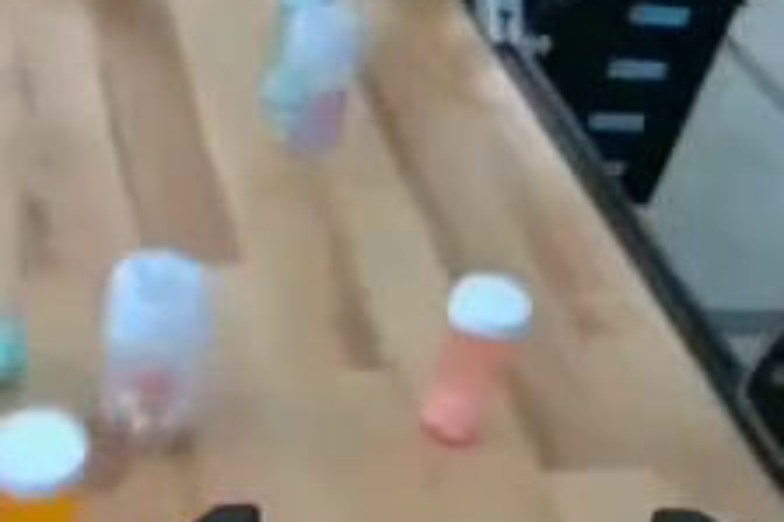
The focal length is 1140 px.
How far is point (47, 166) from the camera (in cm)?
48.3
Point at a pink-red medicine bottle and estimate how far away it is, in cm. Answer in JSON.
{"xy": [491, 306], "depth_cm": 37.3}
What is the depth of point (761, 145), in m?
2.376
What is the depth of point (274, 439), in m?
0.399
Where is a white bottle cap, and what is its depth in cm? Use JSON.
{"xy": [33, 443], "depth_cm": 29.3}
